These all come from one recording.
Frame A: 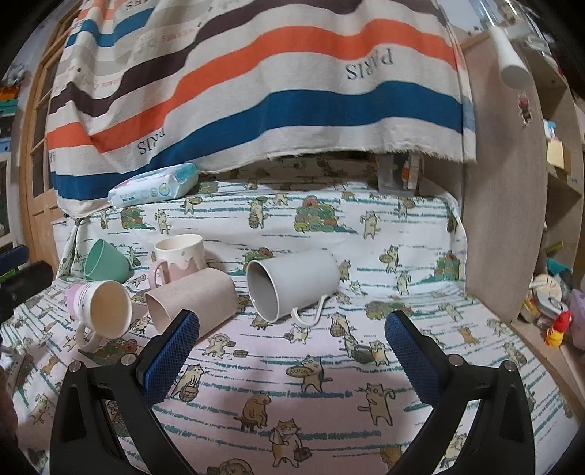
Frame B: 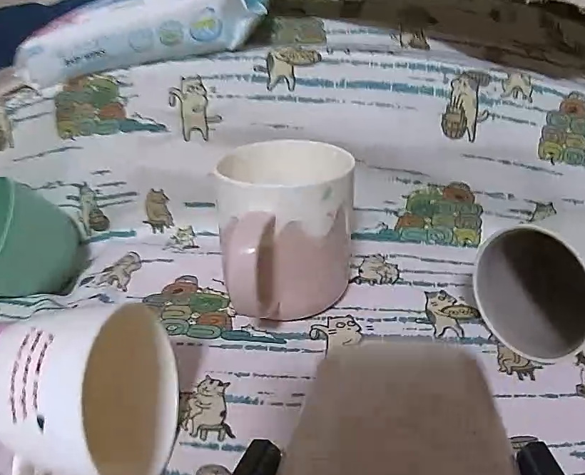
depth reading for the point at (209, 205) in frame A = 38.2 cm.
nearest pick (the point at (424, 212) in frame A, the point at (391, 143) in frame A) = The point at (391, 143) in frame A.
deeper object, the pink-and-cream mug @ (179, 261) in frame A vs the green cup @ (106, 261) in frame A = The green cup.
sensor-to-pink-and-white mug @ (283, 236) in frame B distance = 23.3 cm.
